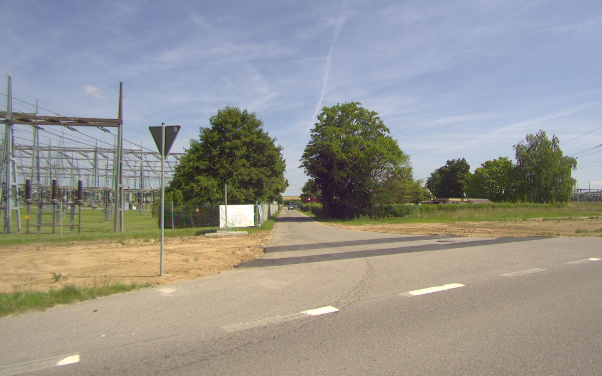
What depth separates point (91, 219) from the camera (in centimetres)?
5932

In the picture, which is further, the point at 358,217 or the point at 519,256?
the point at 358,217

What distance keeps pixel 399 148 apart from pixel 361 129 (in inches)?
231

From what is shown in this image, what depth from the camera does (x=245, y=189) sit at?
34227mm

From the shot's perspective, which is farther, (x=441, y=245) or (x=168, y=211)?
(x=168, y=211)

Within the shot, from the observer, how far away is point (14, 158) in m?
28.8

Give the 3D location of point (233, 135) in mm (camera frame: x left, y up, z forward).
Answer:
(8244, 6115, 40602)

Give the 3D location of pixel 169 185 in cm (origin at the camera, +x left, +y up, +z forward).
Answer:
(1405, 28, 3571)

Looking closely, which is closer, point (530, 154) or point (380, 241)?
point (380, 241)

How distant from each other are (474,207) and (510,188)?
92.0ft

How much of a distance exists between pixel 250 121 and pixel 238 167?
19.0ft

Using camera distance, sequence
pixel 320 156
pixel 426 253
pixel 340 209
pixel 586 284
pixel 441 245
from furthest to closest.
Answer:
pixel 340 209
pixel 320 156
pixel 441 245
pixel 426 253
pixel 586 284

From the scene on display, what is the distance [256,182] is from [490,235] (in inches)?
950

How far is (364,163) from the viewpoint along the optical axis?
37391 millimetres

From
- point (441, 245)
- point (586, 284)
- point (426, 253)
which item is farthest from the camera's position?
point (441, 245)

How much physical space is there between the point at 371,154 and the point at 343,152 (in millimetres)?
6569

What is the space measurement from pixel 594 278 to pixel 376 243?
7.79 metres

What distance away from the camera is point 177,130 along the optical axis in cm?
733

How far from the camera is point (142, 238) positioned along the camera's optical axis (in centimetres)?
1759

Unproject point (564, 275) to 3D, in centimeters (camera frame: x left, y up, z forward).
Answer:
(-524, -167, 646)

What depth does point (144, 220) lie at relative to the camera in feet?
195

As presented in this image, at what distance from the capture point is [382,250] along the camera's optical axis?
11030 mm

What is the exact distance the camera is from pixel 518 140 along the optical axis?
236 ft
